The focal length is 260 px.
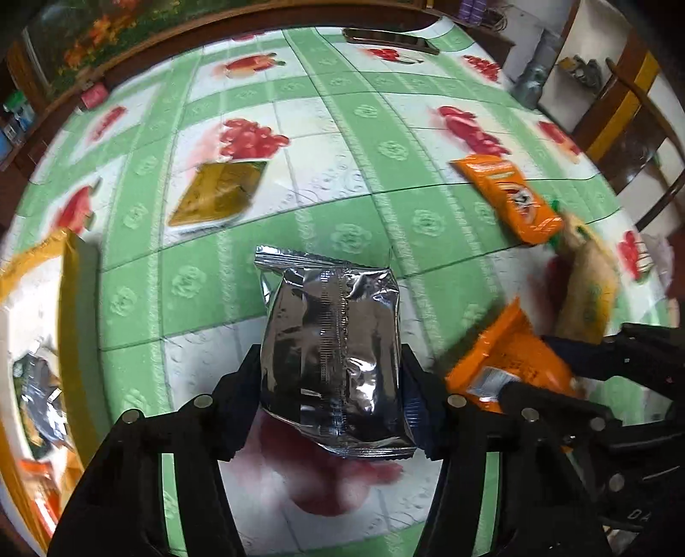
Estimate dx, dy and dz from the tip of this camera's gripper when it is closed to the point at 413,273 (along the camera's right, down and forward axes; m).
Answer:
(0.047, -0.039, 0.010)

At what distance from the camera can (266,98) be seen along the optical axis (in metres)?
0.204

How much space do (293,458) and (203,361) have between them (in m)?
0.066

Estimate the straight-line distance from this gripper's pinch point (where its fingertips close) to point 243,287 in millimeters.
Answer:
56

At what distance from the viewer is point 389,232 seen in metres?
0.150

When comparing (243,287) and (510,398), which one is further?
(243,287)

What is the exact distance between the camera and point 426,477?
0.100 meters

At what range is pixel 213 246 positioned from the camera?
0.472 feet

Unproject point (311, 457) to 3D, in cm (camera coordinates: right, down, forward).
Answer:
(-0.8, 8.4, 10.5)

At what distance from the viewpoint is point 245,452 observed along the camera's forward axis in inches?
4.10

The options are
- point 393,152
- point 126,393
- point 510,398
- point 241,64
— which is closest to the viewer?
point 510,398

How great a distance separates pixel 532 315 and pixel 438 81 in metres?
0.294

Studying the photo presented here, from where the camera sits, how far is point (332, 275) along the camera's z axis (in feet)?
0.341

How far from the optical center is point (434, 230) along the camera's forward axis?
152 mm

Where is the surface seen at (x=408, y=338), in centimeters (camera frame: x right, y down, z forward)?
(4.0, 2.9, 12.8)

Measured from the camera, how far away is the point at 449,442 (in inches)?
2.39

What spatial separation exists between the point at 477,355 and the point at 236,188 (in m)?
0.149

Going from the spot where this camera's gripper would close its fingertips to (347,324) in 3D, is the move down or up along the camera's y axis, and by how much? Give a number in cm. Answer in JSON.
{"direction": "up", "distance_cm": 1.9}

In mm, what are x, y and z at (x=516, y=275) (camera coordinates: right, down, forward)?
(124, -4, 143)

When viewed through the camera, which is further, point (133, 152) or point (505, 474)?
point (133, 152)

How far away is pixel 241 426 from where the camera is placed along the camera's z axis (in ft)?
0.252

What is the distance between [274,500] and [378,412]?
7.5cm

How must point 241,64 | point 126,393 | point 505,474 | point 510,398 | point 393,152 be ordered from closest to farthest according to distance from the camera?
point 505,474 → point 510,398 → point 126,393 → point 393,152 → point 241,64

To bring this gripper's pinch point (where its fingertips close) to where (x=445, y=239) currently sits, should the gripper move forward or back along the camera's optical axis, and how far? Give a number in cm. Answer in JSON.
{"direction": "forward", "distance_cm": 1.9}

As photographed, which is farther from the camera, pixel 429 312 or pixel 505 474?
pixel 429 312

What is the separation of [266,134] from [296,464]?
0.720ft

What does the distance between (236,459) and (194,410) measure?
2.29 inches
